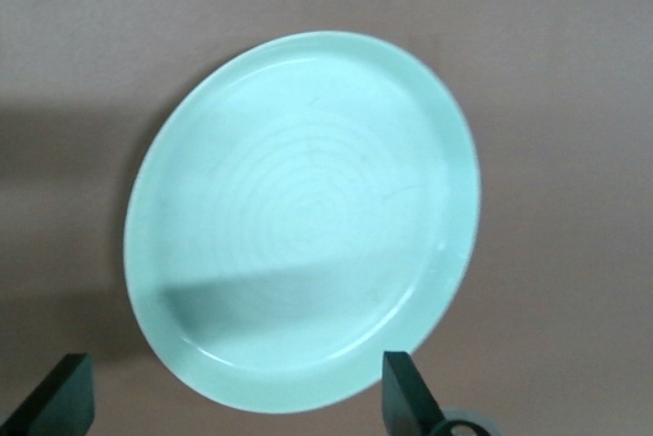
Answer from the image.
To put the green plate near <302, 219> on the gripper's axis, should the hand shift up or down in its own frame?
In the gripper's frame, the vertical direction toward the green plate near <302, 219> is up.
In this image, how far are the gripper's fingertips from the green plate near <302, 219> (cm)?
The green plate near <302, 219> is located 9.6 centimetres from the end effector's fingertips.
